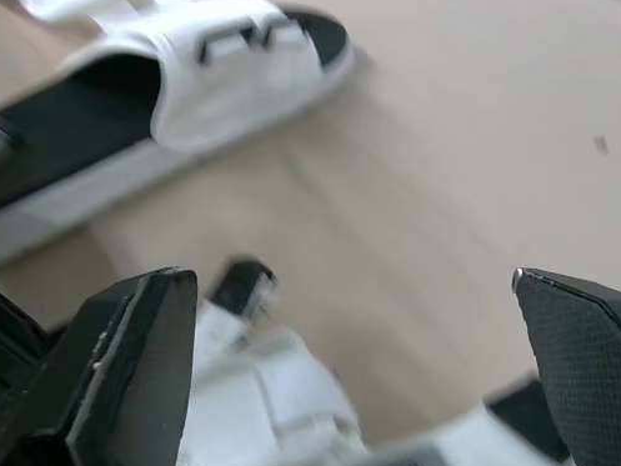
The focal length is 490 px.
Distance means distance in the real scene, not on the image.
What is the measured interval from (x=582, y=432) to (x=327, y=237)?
0.15 m

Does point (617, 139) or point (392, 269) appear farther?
point (617, 139)

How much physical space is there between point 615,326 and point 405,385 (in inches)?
4.58

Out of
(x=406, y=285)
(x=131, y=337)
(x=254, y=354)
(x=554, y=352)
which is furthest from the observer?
(x=406, y=285)

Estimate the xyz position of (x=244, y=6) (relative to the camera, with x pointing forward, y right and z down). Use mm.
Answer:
(240, -32, -111)

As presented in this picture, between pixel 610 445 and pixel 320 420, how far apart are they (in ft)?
0.25

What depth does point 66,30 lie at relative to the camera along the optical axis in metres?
0.34

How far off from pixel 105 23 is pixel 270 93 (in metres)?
0.10

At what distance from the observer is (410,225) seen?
228 mm

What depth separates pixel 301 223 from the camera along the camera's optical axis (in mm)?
229

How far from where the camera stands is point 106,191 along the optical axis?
236mm

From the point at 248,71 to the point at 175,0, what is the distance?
3.04 inches

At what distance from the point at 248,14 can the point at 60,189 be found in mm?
120

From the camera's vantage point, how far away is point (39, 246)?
228mm

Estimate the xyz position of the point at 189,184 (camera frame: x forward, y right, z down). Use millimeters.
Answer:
(245, -60, -24)

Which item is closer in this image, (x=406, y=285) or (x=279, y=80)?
(x=406, y=285)

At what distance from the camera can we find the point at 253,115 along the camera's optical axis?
268mm

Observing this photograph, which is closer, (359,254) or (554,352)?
(554,352)

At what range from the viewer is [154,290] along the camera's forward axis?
0.08m

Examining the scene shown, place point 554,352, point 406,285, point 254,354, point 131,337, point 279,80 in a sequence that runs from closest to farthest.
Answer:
1. point 131,337
2. point 554,352
3. point 254,354
4. point 406,285
5. point 279,80

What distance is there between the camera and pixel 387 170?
9.93 inches

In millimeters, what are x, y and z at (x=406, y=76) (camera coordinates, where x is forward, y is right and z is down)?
(305, 60, -97)

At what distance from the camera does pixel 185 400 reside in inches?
3.48
